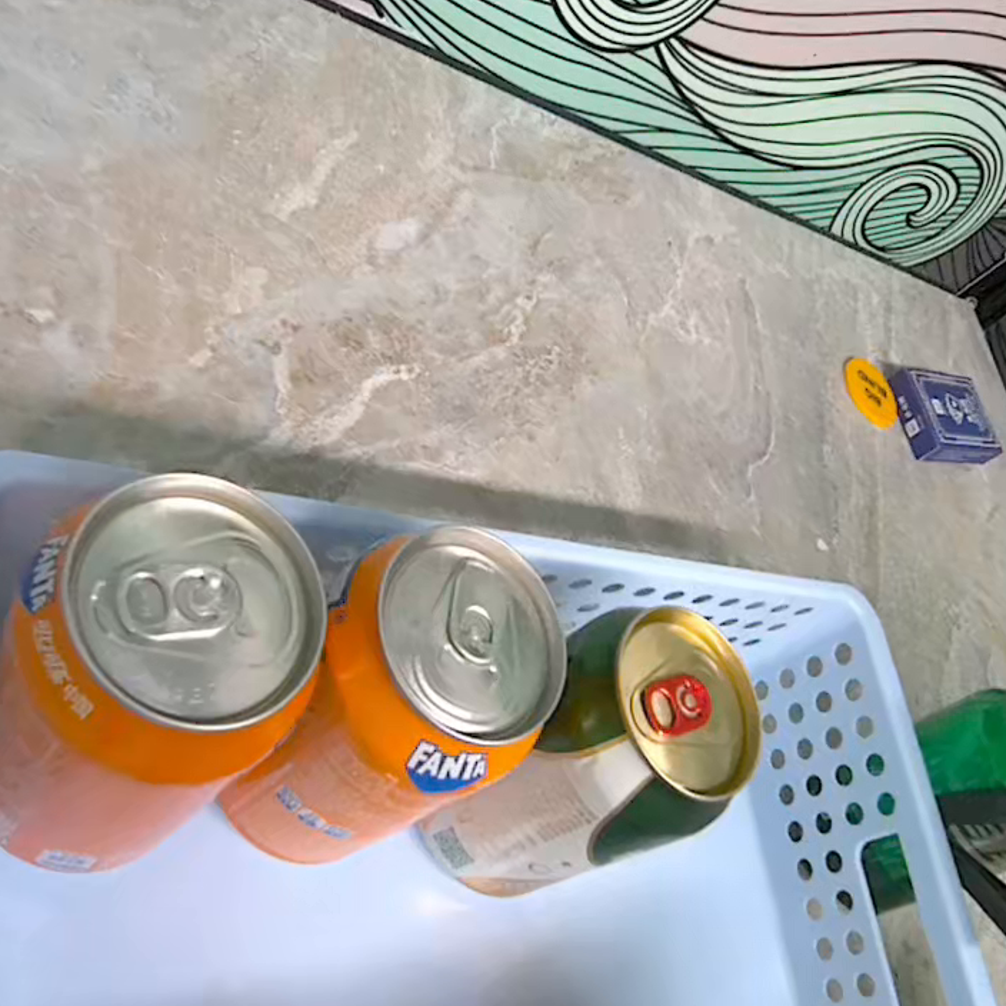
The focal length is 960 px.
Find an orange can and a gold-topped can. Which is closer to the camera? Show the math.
Orange can: pixel (449, 655), depth ≈ 23.4 cm
Gold-topped can: pixel (639, 762), depth ≈ 25.8 cm
Depths: 23.4 < 25.8
Closer: orange can
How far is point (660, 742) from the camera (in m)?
0.265
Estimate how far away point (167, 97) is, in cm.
40.3
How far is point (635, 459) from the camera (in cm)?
48.7
